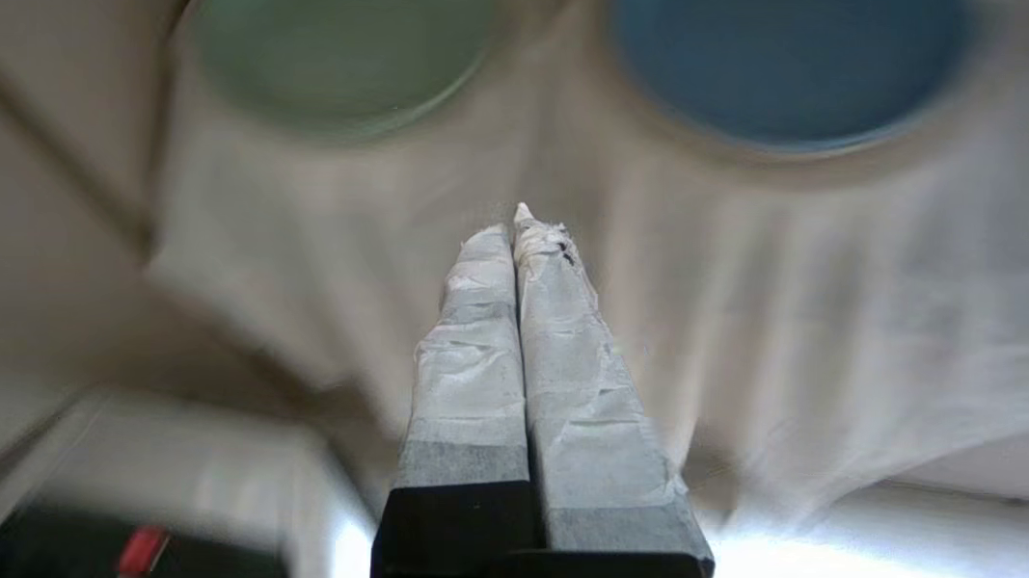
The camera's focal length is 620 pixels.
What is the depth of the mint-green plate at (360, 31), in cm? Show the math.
Real size ≈ 19.8 cm
Endpoints: (196, 31), (492, 31)
Apparent size = 492 − 196 = 296 px
Depth = focal length × real size ÷ apparent size = 620 × 19.8 ÷ 296 = 41.5 cm
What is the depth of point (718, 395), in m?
0.432
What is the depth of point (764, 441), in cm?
47.2
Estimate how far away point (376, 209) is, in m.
0.393
